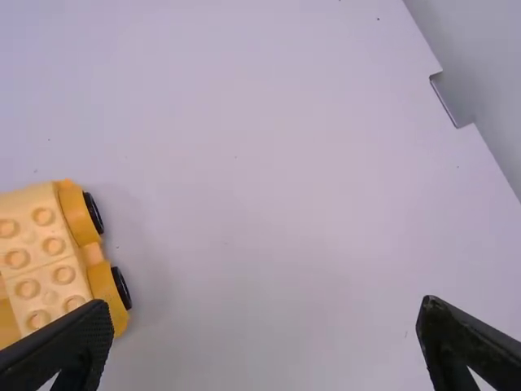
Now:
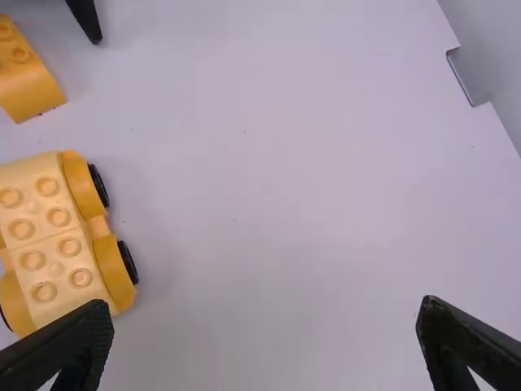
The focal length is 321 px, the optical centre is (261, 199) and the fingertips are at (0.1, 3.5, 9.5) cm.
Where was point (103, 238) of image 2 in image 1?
[97, 264]
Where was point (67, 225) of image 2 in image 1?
[62, 253]
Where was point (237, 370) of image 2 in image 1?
out of view
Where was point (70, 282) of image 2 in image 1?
[63, 309]
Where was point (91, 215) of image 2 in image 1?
[85, 242]
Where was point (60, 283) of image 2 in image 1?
[54, 311]
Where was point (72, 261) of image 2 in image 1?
[66, 289]
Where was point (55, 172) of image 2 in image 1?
[51, 201]
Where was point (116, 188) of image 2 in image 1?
[111, 215]
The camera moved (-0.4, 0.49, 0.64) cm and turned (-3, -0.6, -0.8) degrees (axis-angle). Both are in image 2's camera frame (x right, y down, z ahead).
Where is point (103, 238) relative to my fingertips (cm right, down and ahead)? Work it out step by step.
In image 1: (97, 264)
Lens distortion: small
Without the rotation = (97, 264) rotated by (3, 0.6, 0.8) degrees = (102, 244)
Disparity in y = 244 - 238 = 6 px, too small to triangulate
Depth ≈ 17.3 cm
Right of the camera = (x - centre x) · depth / focal length = (103 - 261) · 17.3 / 321 = -8.5 cm
Down from the camera = (y - centre y) · depth / focal length = (238 - 199) · 17.3 / 321 = 2.1 cm
From the fingertips = (right, down, depth) - fingertips = (-8.5, 2.1, 17.3) - (0.1, 3.5, 9.5) = (-8.6, -1.4, 7.8) cm
Between the fingers? no
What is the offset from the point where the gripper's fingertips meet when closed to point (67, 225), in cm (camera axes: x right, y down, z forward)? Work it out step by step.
In image 1: (62, 253)
Lens distortion: small
Without the rotation = (62, 253) rotated by (3, 0.6, 0.8) degrees = (67, 233)
Disparity in y = 233 - 225 = 8 px, too small to triangulate
Depth ≈ 15.6 cm
Right of the camera = (x - centre x) · depth / focal length = (67 - 261) · 15.6 / 321 = -9.4 cm
Down from the camera = (y - centre y) · depth / focal length = (225 - 199) · 15.6 / 321 = 1.3 cm
From the fingertips = (right, down, depth) - fingertips = (-9.4, 1.3, 15.6) - (0.1, 3.5, 9.5) = (-9.5, -2.2, 6.1) cm
Between the fingers? no
